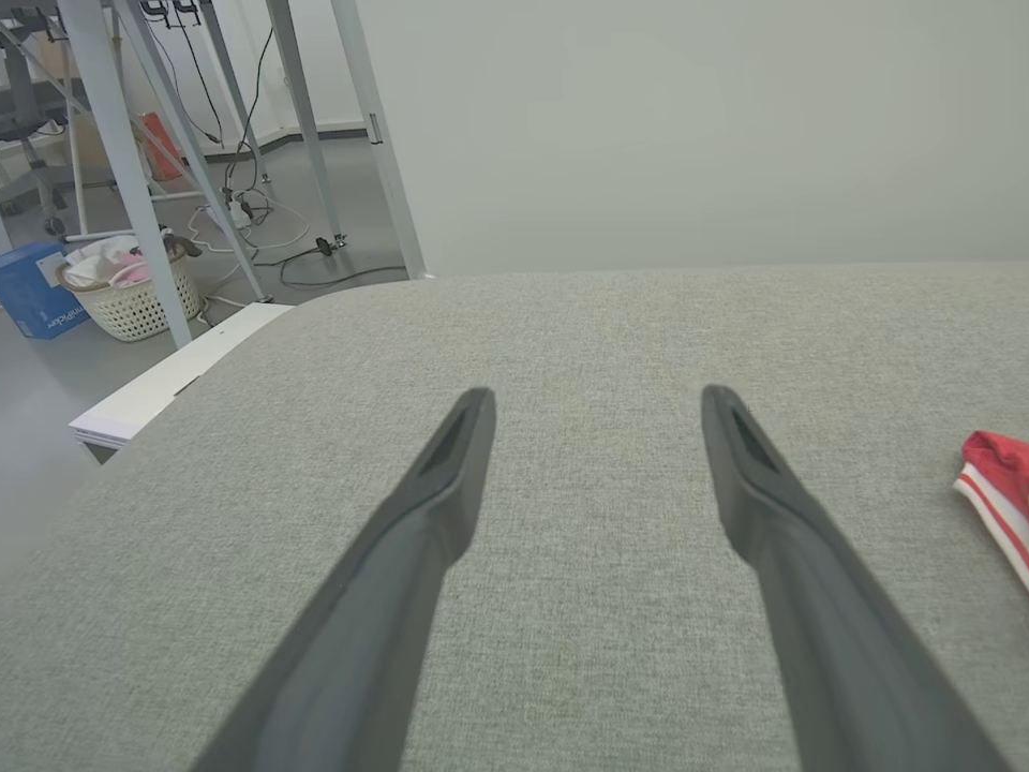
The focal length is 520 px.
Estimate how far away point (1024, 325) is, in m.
0.32
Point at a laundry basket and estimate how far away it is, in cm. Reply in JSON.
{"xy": [121, 307], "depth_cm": 115.6}
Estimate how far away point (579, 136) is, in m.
0.60
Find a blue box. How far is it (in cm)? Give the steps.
Position in the image: (45, 309)
Endpoints: (17, 249), (54, 337)
Size in the image = √((54 − 17)² + (337 − 249)²) = 95 px
Physical size ≈ 22.9 cm
Distance from the camera = focal length × physical size ÷ size in the image = 520 × 22.9 ÷ 95 = 125.3 cm
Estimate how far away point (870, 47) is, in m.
0.50
